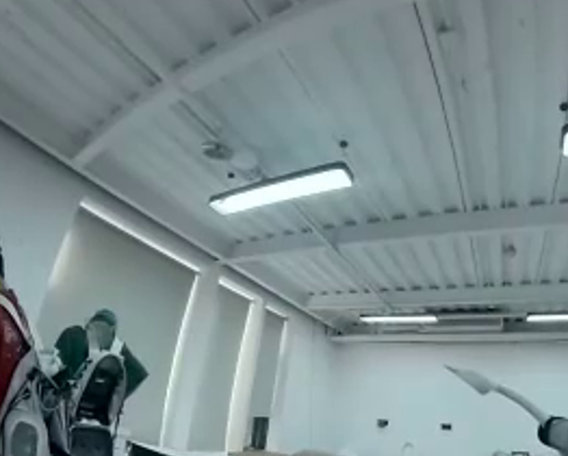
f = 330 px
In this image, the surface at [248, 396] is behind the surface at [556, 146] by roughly 2.38 metres.
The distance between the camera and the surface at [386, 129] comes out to 2.13 metres.
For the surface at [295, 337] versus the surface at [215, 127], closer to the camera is the surface at [215, 127].
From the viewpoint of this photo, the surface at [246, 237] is 3.93 metres away.
